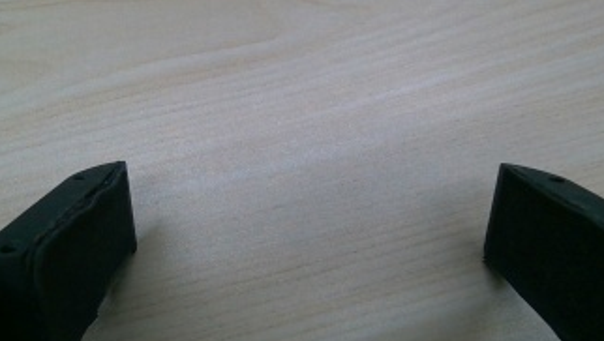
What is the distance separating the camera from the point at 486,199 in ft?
0.37

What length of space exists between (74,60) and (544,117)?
0.14m

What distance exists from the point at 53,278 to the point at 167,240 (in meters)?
0.04

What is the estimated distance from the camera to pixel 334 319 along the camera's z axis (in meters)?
0.10

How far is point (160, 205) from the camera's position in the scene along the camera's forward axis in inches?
4.17

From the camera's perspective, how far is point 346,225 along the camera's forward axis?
106 mm

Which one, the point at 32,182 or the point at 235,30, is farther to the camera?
the point at 235,30

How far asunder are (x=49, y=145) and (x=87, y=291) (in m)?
0.06

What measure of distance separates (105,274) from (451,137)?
0.313ft

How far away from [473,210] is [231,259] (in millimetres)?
64

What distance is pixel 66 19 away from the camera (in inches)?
5.20

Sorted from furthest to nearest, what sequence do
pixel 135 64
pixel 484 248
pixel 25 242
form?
pixel 135 64 → pixel 484 248 → pixel 25 242

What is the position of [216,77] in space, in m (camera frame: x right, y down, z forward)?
(-0.027, -0.029, 0.124)

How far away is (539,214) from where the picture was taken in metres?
0.08

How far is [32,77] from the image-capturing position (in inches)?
4.77

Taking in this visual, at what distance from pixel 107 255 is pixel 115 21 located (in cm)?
9.1

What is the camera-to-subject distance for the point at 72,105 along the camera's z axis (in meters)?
0.12

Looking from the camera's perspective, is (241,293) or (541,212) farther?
(241,293)

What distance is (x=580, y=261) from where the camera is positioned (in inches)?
2.76

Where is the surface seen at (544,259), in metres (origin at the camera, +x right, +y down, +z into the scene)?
(0.044, 0.016, 0.077)

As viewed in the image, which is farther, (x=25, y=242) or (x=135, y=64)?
(x=135, y=64)

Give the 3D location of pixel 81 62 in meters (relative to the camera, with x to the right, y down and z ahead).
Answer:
(-0.070, -0.034, 0.124)

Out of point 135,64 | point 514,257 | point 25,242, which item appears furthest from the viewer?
point 135,64
